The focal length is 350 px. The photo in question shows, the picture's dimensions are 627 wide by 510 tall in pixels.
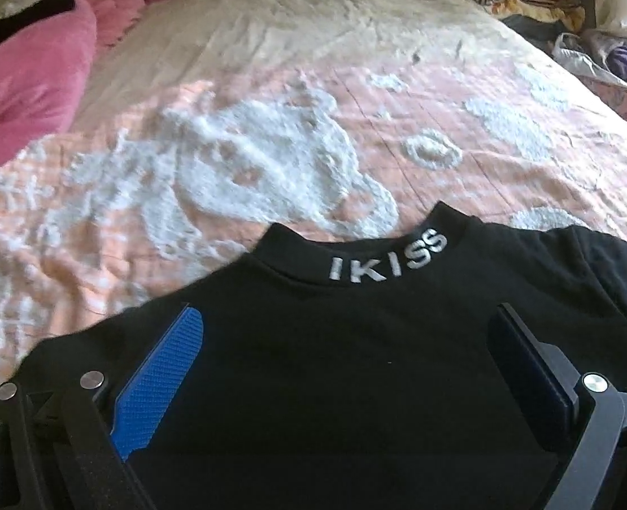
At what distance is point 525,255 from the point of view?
0.767 feet

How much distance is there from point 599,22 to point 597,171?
4.857 feet

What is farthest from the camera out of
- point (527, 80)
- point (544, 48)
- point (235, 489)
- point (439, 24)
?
point (544, 48)

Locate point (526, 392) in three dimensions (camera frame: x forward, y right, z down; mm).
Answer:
(78, 57, 40)

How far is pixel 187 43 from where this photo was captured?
0.620 meters

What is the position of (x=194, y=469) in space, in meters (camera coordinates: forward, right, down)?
(0.155, -0.066, 0.117)

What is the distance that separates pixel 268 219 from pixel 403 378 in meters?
0.165

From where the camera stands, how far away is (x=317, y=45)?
549mm

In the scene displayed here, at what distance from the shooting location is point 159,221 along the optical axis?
0.289 meters

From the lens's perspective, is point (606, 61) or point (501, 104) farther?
point (606, 61)

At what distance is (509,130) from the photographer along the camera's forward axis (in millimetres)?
353

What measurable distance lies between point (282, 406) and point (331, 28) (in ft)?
2.301

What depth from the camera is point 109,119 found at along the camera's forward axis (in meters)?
0.387

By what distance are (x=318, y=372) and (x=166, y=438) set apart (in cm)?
9.9

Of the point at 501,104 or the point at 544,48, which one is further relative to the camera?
the point at 544,48

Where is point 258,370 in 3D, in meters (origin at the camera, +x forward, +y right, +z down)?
(0.197, -0.033, 0.068)

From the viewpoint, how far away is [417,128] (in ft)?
1.183

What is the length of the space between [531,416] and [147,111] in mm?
500

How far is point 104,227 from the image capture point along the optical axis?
0.280 m

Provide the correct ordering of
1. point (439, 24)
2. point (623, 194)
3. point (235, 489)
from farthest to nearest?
point (439, 24) > point (623, 194) > point (235, 489)

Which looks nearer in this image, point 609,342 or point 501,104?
point 609,342

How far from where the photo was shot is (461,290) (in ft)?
0.727

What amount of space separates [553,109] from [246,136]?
437mm
